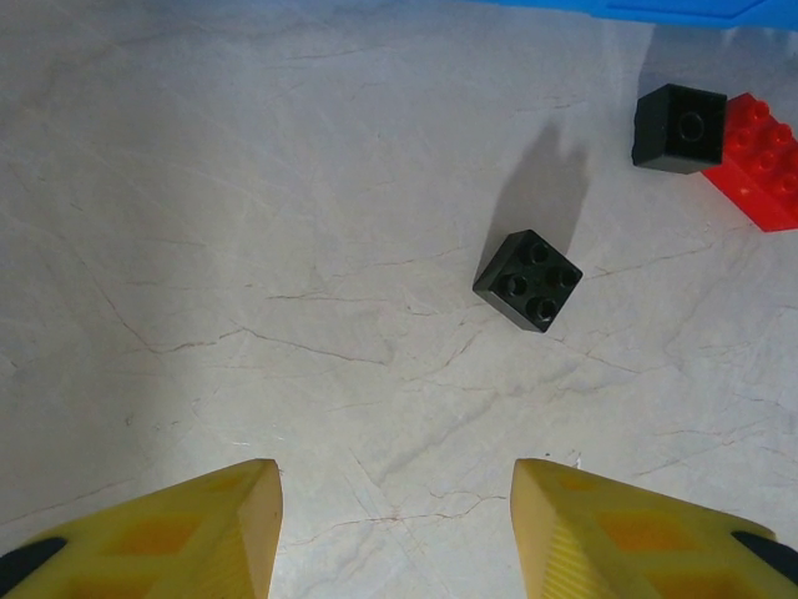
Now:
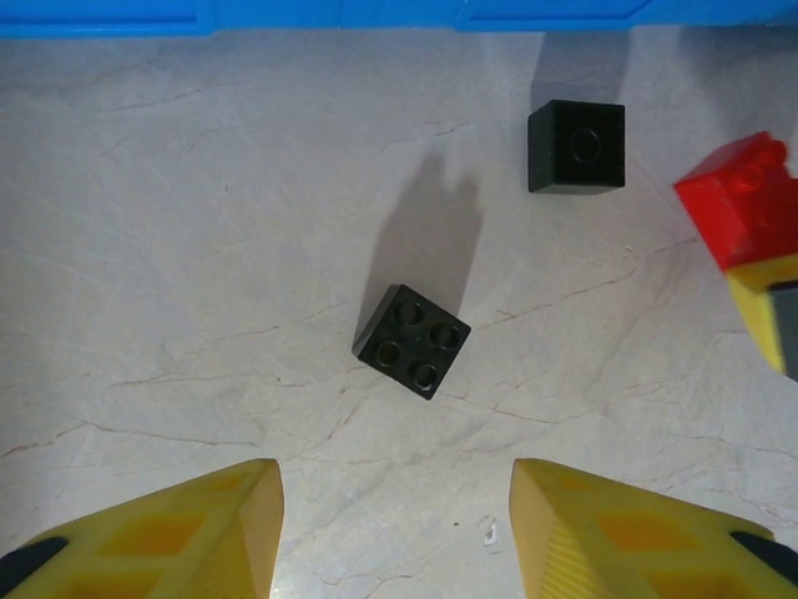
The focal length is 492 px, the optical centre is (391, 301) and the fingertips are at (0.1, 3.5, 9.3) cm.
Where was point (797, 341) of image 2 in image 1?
out of view
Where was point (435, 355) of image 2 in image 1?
[554, 292]
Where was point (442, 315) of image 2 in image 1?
[560, 259]
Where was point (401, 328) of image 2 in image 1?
[528, 265]
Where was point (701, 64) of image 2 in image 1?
[779, 69]
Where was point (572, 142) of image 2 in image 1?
[681, 122]
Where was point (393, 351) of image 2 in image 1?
[522, 284]
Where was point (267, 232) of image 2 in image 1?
[409, 177]
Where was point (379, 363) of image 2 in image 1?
[509, 293]
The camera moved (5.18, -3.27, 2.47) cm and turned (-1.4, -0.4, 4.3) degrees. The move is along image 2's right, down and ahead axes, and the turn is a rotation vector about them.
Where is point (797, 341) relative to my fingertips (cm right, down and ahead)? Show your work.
In image 1: out of view, so can't triangulate
Depth ≈ 15.6 cm
Right of the camera ≈ 13.1 cm
Down from the camera ≈ 1.3 cm
Offset = (right, down, depth) − fingertips = (13.1, 1.3, 15.6) − (0.1, 3.5, 9.3) = (13.0, -2.2, 6.3) cm
Is that point where the fingertips would close? no
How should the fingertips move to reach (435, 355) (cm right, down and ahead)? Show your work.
In image 1: (554, 292)
Lens distortion: small
Without the rotation = (554, 292) rotated by (1.4, 0.4, -4.3) degrees = (556, 268)
Disparity in x = 556 − 435 = 121 px
Pixels from centre = 556 − 391 = 165 px
Depth = (focal length × move right − pixels from centre × move ahead) / disparity = (492 × 5.18 − 165 × 2.47) / 121 = (2548.56 − 407.55) / 121 = 2141.01 / 121 = 17.7 cm
Right of the camera = (x − centre x) × depth / focal length = (435 − 391) × 17.7 / 492 = 1.6 cm
Down from the camera = (y − centre y) × depth / focal length = (355 − 301) × 17.7 / 492 = 1.9 cm
Offset = (right, down, depth) − fingertips = (1.6, 1.9, 17.7) − (0.1, 3.5, 9.3) = (1.5, -1.6, 8.4) cm
Is that point where the fingertips would close? no
